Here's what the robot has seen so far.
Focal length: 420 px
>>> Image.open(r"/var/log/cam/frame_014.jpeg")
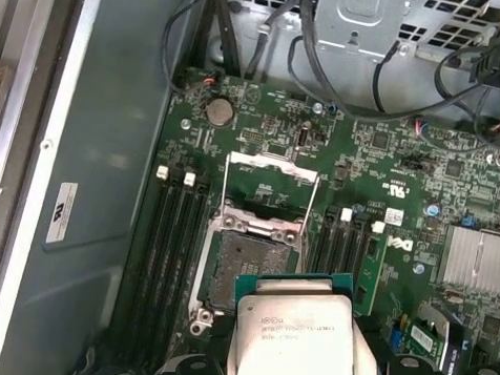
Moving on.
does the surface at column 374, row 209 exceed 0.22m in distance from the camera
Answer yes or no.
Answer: Yes
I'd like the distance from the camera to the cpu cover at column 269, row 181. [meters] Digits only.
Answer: 0.314
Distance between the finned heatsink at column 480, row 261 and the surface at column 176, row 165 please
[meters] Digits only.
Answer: 0.233
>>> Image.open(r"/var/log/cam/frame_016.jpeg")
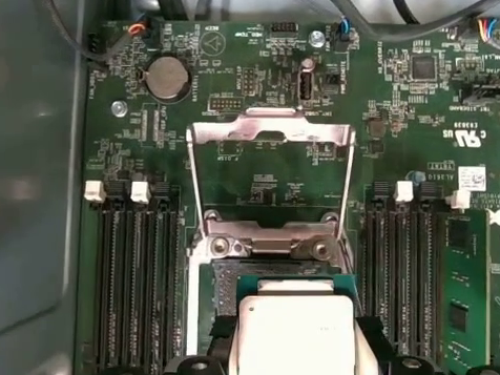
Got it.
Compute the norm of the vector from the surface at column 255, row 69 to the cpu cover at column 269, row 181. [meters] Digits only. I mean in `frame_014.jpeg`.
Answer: 0.093
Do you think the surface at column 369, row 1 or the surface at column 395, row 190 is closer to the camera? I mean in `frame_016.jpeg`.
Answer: surface at column 395, row 190
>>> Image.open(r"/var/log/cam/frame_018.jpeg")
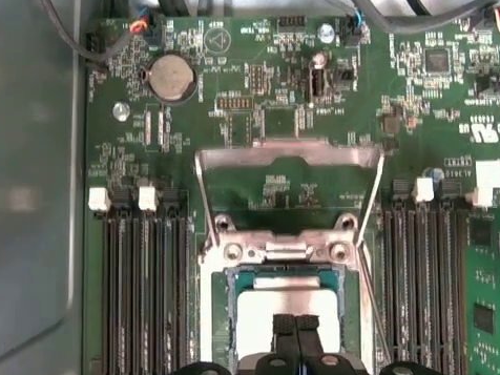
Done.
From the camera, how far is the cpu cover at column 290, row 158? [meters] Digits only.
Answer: 0.188
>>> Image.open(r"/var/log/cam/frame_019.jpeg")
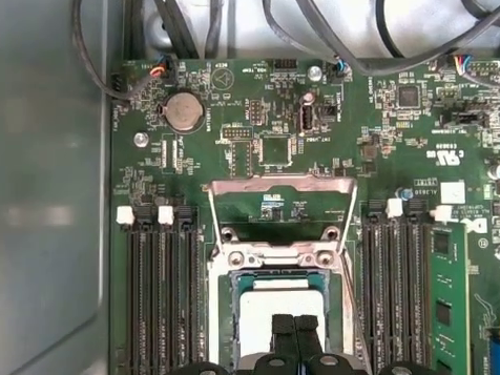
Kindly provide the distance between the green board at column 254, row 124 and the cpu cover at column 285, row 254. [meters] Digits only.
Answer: 0.071
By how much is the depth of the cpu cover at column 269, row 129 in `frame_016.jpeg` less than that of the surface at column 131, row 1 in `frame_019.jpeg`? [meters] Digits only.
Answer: 0.050
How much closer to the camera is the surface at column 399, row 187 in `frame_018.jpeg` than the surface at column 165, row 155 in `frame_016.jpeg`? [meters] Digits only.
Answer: 0.029
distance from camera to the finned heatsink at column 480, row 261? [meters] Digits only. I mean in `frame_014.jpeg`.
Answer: 0.292
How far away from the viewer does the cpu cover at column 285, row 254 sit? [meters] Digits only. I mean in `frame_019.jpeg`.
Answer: 0.217
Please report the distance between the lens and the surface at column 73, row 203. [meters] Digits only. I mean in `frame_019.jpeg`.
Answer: 0.192
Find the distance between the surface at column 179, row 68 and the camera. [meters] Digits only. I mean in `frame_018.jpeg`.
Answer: 0.186
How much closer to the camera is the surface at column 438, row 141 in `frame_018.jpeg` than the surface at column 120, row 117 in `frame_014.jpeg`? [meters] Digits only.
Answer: 0.060
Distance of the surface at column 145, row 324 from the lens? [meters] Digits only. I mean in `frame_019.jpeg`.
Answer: 0.223
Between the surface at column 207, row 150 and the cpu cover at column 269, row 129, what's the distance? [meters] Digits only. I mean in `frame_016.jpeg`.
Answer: 0.031
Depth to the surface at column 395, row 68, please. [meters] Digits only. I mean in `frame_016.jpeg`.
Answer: 0.195
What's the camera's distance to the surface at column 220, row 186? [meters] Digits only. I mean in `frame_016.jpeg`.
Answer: 0.198
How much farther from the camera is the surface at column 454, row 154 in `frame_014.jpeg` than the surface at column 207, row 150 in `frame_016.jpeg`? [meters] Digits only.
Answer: 0.106
